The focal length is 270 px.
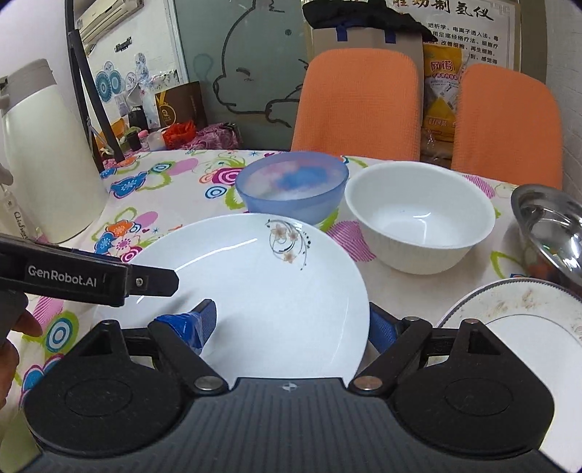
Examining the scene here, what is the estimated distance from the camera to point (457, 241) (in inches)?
7.63

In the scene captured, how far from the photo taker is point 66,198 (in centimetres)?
26.3

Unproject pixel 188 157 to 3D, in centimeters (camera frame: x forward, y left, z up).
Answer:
(42.8, 17.6, 13.7)

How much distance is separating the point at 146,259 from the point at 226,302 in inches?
2.88

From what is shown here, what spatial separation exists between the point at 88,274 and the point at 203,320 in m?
0.061

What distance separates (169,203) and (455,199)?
312 mm

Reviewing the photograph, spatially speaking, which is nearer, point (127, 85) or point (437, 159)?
point (437, 159)

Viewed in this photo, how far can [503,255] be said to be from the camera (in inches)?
7.19

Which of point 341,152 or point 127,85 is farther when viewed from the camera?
point 127,85

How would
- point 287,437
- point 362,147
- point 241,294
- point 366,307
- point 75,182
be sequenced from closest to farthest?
point 287,437 < point 366,307 < point 241,294 < point 75,182 < point 362,147

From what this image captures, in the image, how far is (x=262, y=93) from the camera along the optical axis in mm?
1307

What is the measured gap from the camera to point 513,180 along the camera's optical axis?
0.554 m

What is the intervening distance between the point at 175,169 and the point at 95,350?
0.381 meters

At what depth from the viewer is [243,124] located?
1.470 metres

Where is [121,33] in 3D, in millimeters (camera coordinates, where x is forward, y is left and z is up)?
(1298, 1285, 1543)

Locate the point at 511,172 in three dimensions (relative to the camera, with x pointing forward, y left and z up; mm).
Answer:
(549, -605, 180)

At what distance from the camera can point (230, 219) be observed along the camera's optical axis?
0.706 feet

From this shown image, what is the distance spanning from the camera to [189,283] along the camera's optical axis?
0.642 ft

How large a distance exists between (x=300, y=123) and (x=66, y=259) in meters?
0.760

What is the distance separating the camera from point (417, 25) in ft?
2.144

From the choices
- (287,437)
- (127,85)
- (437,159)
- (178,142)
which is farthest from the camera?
(127,85)

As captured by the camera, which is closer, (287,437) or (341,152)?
(287,437)

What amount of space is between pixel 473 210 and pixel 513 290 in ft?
0.244
